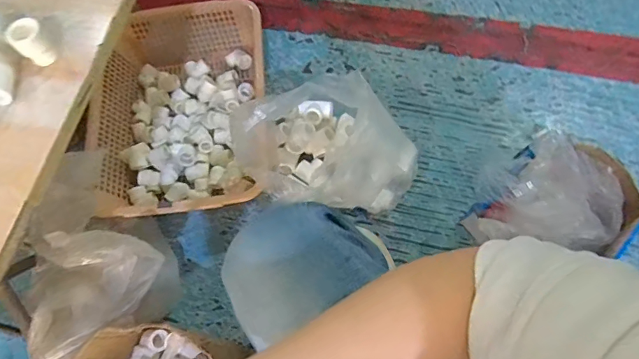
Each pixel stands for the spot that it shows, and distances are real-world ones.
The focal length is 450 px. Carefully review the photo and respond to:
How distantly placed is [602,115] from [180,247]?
0.873 metres

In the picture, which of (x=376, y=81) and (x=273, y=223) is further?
(x=376, y=81)

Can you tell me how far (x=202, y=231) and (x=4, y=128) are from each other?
46.8 cm

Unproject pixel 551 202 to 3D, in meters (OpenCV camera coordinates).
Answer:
(0.351, 0.035, 0.682)

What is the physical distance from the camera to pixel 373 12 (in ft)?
3.363

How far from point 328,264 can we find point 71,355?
529 mm

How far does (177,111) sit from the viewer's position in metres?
0.952

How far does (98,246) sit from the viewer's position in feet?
2.186

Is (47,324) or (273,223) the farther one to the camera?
(47,324)

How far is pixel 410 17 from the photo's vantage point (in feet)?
3.339

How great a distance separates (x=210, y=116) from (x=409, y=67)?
1.434ft

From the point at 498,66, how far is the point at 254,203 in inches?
23.39

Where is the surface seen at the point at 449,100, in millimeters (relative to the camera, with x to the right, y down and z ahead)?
(270, -164, 939)

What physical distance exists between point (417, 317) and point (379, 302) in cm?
2.4

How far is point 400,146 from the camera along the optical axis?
0.835 meters

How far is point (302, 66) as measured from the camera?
1003 millimetres

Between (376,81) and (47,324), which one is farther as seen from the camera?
(376,81)

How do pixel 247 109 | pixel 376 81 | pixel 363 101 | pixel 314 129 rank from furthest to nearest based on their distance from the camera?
pixel 376 81, pixel 314 129, pixel 363 101, pixel 247 109

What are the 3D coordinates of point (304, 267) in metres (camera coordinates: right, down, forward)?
(-0.013, 0.074, 0.378)

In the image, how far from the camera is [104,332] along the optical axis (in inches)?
26.40

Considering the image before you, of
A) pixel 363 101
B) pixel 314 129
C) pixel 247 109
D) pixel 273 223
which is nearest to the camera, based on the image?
pixel 273 223

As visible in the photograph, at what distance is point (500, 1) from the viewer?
1023 millimetres

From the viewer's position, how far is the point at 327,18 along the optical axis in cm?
105.1
